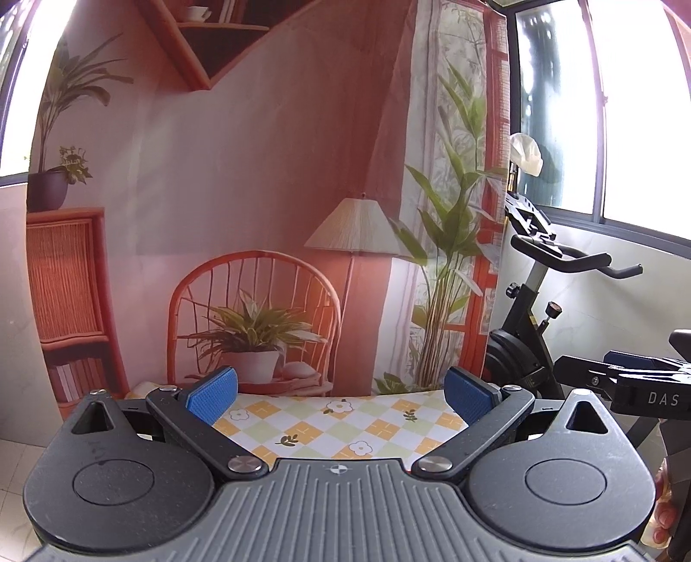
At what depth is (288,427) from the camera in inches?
23.90

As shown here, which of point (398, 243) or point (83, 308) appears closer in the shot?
point (83, 308)

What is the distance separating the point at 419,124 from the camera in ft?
2.36

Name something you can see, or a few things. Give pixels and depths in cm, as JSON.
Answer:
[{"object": "checked tablecloth", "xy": [333, 426], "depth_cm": 62.8}]

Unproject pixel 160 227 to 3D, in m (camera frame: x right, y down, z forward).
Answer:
(-0.362, -0.132, 0.575)

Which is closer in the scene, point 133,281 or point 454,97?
point 133,281

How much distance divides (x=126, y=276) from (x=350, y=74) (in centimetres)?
66.6

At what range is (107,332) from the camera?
59.9 cm

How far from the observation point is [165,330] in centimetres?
65.6

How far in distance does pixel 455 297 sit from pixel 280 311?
19.83 inches

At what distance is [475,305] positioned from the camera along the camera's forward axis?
937 millimetres

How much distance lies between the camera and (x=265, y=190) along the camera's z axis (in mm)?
636

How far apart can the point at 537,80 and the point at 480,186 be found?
1.11 metres

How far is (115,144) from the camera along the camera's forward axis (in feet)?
1.58

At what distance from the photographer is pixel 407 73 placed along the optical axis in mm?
665

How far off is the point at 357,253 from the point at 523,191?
1.19 metres

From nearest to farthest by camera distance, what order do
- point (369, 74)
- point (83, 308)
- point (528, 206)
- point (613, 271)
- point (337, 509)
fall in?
point (337, 509) → point (83, 308) → point (369, 74) → point (613, 271) → point (528, 206)

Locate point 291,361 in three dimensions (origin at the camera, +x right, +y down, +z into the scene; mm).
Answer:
(-121, 177, 811)
